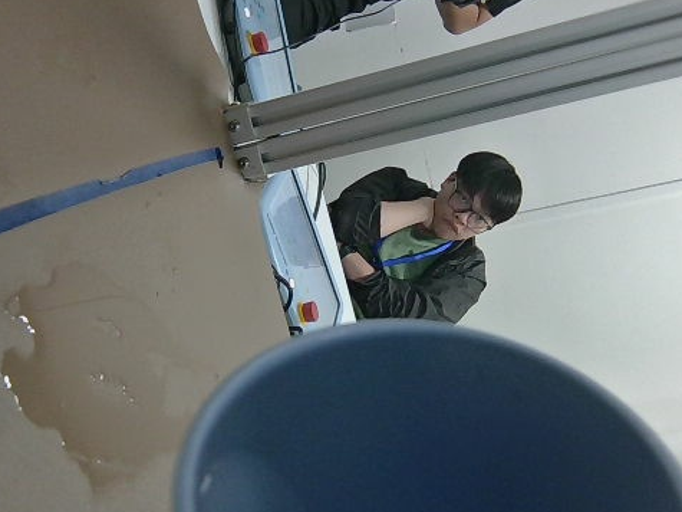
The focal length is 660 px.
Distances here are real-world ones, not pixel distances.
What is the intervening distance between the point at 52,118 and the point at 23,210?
0.06 metres

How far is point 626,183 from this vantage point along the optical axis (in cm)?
238.4

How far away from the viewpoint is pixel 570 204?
2431 mm

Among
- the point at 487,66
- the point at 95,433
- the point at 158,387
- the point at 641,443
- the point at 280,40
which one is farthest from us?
the point at 280,40

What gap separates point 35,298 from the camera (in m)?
0.31

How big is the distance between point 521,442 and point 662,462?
0.03 m

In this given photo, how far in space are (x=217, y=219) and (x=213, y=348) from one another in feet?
0.35

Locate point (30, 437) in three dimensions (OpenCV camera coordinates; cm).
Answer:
(-13.5, 7.9, 28.8)

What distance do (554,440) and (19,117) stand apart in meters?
0.29

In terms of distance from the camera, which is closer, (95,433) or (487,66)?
(95,433)

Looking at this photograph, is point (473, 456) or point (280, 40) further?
point (280, 40)

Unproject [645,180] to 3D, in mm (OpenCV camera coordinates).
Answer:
(1084, -269, 2372)

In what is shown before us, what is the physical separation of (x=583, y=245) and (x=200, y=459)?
2503mm

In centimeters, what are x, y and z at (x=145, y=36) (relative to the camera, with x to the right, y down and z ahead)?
(-13.9, -15.6, 46.8)

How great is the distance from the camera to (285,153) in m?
0.57

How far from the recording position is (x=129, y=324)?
1.246 feet

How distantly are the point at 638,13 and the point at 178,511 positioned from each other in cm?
51.0

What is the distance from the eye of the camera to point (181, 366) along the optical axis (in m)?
0.43

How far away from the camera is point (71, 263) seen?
13.32 inches

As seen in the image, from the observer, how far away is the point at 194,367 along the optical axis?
1.461 feet

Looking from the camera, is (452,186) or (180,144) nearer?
(180,144)

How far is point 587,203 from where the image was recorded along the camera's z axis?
2.42 m

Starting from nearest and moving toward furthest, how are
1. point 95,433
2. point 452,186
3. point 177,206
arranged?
point 95,433
point 177,206
point 452,186
